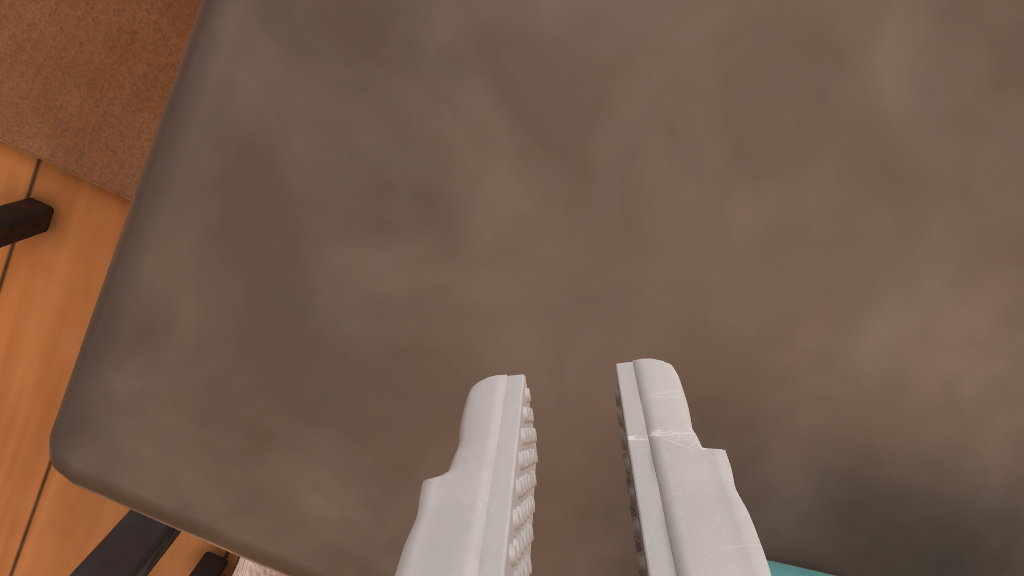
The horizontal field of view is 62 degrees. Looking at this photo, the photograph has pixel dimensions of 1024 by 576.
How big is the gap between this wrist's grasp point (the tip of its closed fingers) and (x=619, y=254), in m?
0.086

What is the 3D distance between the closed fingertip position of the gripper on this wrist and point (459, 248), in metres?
0.091

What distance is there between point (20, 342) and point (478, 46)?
1063 mm

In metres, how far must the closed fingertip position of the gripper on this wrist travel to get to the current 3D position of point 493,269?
0.087

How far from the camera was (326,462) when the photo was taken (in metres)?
0.266

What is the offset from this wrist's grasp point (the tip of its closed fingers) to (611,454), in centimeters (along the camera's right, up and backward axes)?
(1.8, -2.8, -9.4)

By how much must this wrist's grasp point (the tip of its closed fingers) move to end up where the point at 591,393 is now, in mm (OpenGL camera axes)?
(12, -8, -89)

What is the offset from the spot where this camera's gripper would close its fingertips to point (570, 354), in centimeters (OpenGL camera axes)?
(0.5, 0.4, -8.6)

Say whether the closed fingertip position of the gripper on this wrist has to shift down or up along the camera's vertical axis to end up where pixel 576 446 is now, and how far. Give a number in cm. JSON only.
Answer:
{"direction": "down", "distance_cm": 2.5}

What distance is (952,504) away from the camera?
26.0 cm

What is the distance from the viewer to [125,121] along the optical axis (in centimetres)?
98.7

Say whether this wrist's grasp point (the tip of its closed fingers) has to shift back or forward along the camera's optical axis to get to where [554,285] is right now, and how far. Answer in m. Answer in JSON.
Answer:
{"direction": "forward", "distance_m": 0.081}

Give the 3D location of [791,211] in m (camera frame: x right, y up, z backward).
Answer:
(0.078, 0.021, -0.238)

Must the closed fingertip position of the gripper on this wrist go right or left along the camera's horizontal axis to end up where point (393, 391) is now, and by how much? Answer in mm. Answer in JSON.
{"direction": "left", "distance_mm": 48}

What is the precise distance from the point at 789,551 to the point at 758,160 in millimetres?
123

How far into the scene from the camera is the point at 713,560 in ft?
0.328

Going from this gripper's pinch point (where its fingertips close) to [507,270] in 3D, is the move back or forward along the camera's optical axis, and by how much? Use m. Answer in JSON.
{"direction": "forward", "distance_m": 0.081}

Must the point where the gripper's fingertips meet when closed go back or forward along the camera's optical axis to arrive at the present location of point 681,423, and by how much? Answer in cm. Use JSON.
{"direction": "back", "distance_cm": 3.0}

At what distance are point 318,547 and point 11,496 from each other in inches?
42.63

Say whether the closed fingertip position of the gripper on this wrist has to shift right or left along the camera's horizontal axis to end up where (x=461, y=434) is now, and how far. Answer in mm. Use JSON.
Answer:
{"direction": "left", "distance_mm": 21}
